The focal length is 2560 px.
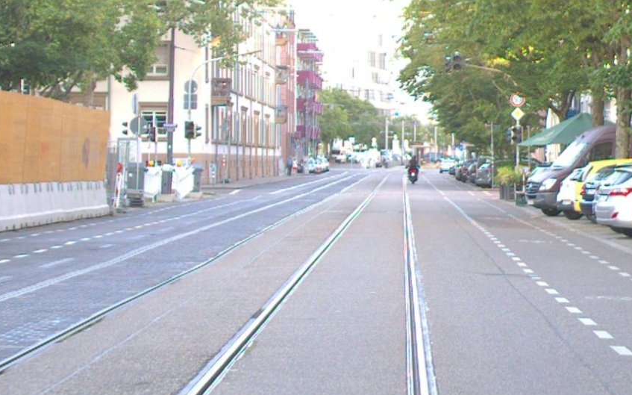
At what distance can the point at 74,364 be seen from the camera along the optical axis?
18.9 metres

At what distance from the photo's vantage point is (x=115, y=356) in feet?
64.4

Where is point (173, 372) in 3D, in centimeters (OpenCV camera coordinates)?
(-100, 123, 1808)

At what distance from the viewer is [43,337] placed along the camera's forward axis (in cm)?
2135

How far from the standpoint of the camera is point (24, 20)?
79.1 metres

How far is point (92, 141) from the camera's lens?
6610 cm

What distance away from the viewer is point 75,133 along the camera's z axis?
62669 millimetres

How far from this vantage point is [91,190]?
6588 centimetres

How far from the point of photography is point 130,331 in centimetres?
2240

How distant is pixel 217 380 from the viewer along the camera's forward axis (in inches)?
697
